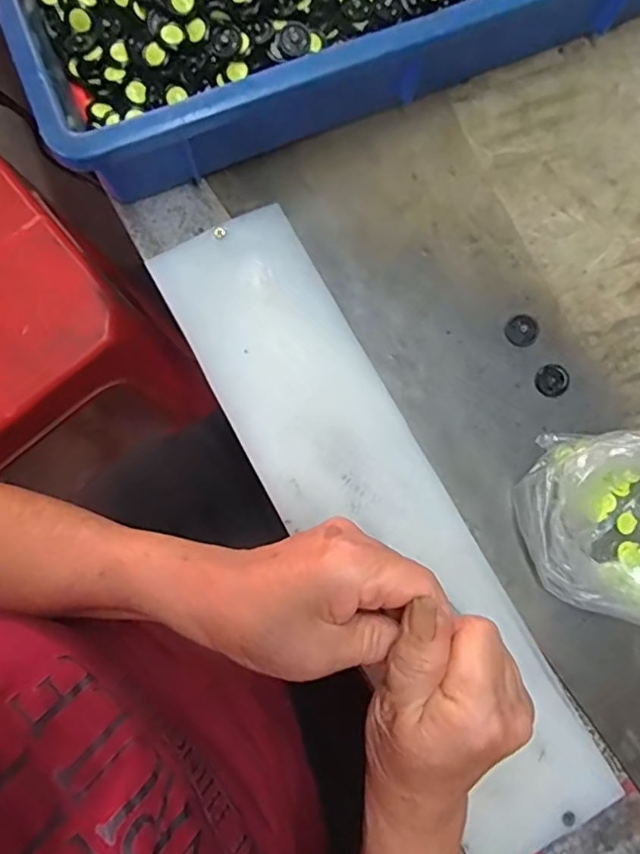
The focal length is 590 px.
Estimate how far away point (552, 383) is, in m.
0.37
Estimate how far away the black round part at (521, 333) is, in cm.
37.9
